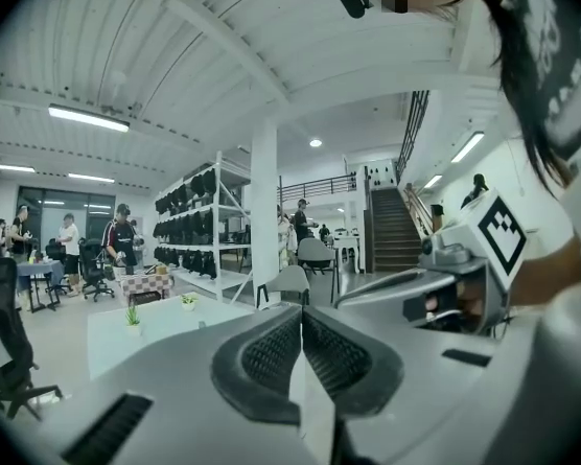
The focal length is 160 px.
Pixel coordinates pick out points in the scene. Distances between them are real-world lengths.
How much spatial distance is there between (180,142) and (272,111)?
5.759 ft

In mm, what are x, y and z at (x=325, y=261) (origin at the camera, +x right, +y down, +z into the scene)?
(427, 362, 1887)

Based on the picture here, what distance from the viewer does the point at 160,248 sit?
89.57 inches

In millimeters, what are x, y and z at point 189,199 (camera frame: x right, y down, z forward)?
(-1496, -485, 2096)

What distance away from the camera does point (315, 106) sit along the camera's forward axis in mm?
1564

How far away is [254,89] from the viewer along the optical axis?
5.132 ft

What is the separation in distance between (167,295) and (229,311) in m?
1.903

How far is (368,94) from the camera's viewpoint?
128.7 cm

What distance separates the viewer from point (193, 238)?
198.6 centimetres

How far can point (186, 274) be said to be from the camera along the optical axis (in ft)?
6.326

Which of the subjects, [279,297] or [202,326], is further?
[279,297]

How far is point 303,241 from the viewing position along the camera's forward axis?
1941 millimetres

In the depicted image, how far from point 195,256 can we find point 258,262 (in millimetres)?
706

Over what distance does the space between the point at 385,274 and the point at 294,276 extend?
7.342ft

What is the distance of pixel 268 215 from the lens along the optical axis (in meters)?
1.850

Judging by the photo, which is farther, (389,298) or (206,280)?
(206,280)

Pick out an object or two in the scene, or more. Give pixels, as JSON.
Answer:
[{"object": "staircase", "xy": [389, 229]}]
